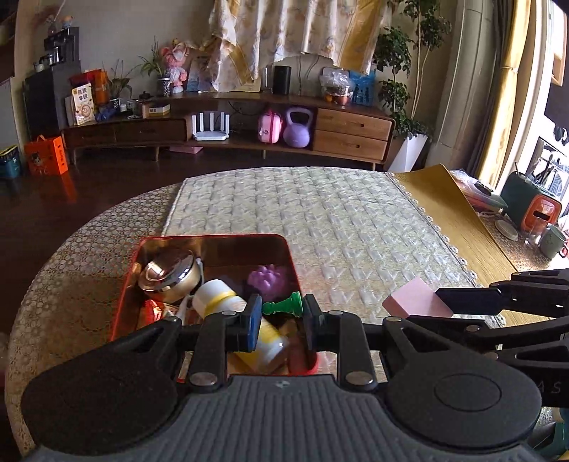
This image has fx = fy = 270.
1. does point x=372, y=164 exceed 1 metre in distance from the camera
yes
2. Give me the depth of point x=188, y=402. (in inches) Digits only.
2.0
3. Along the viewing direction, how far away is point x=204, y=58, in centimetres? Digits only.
152.8
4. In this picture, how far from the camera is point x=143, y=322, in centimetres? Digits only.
26.9
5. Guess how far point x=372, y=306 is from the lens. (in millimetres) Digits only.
330
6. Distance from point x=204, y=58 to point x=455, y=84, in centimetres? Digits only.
176.4
